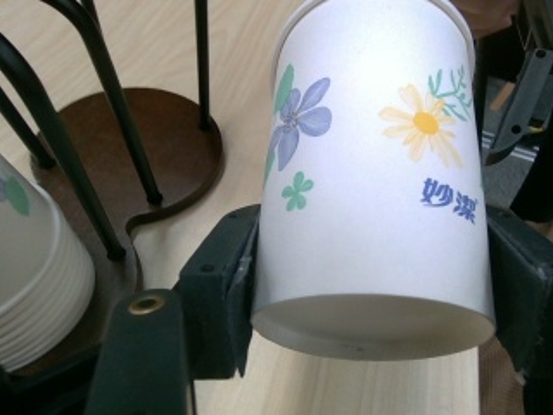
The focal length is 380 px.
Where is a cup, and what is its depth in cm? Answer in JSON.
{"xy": [370, 173], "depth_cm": 6.9}
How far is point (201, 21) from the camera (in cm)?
19.2
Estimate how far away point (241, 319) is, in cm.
7.4
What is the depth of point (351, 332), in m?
0.083
